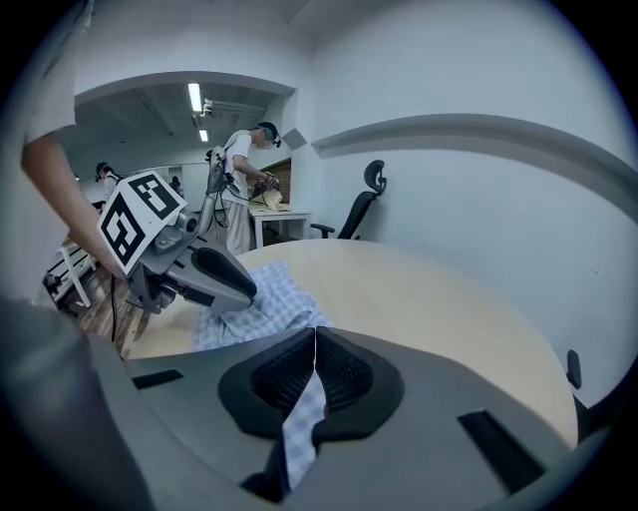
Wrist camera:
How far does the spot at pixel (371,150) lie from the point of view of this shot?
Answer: About 105.7 cm.
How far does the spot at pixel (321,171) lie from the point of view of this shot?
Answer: About 159.9 cm.
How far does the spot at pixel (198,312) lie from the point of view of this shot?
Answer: About 23.3 cm.
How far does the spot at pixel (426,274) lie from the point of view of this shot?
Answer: About 43.8 cm.
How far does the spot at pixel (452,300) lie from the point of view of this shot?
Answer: About 30.8 cm.
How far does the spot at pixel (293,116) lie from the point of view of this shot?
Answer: About 131.4 cm.
